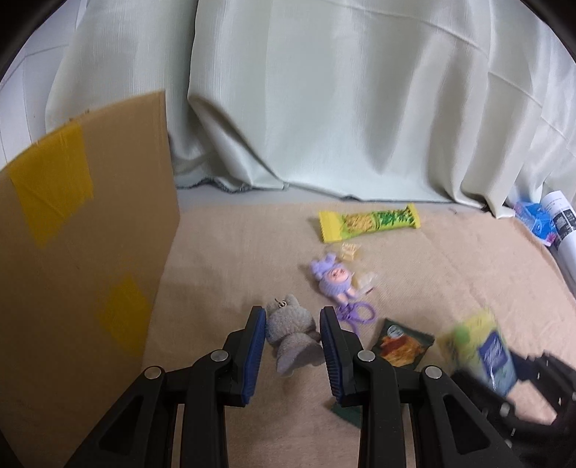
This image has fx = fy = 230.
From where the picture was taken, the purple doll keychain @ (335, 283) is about 178 mm away.
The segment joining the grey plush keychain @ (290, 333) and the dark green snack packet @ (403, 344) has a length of 97 mm.
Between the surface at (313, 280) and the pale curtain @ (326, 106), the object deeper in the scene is the pale curtain @ (326, 106).
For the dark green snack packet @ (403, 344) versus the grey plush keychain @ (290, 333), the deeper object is the dark green snack packet.
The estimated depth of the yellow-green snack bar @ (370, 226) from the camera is 249 mm.
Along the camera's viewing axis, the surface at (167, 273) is 200 mm out.
